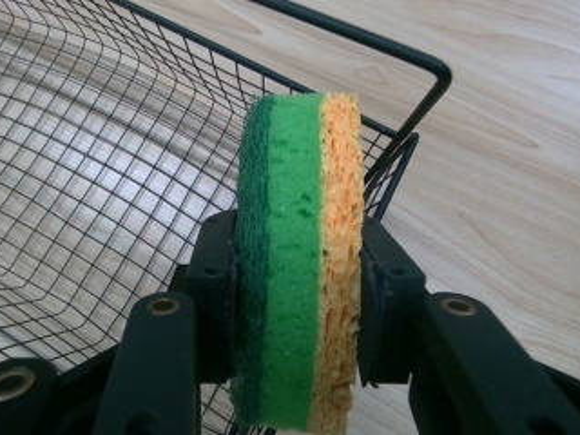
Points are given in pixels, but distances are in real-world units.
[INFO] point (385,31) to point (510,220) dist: 0.13 meters
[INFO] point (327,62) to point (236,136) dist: 0.07 meters
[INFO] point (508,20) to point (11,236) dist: 0.32 meters
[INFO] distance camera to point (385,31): 0.25 meters
